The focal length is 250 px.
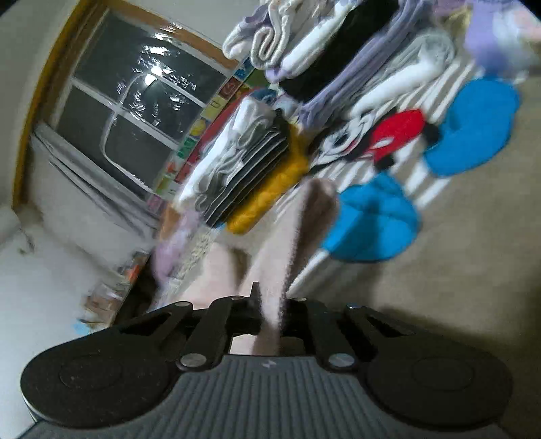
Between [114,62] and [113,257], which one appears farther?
[113,257]

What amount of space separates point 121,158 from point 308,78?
1.814 meters

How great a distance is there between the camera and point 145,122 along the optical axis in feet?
4.963

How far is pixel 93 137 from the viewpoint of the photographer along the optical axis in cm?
151.4

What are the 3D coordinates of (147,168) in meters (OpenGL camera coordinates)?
(-0.886, 0.441, -1.677)

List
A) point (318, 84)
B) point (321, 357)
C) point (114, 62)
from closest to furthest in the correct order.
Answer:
point (321, 357) < point (318, 84) < point (114, 62)

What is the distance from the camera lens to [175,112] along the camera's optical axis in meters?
1.494

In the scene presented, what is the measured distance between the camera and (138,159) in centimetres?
164.1

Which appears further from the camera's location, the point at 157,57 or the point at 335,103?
the point at 157,57

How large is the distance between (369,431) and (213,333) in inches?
2.03

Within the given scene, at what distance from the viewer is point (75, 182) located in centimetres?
160.9

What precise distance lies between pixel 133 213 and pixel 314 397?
2.012 metres

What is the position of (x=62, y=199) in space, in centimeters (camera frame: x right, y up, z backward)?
(-184.5, 25.5, -170.6)

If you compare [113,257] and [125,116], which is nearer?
[125,116]

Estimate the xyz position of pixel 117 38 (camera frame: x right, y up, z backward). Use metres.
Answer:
(-1.055, 1.335, -1.152)

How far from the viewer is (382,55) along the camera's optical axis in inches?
7.41

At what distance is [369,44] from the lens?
0.195 meters

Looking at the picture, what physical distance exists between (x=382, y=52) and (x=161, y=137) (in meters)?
1.692

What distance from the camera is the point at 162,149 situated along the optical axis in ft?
5.282

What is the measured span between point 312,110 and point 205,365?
0.278 m

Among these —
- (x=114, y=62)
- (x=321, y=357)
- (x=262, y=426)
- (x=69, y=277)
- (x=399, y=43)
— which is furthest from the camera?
(x=69, y=277)

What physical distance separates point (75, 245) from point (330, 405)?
2.617 m

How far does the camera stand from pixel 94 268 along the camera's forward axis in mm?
1877
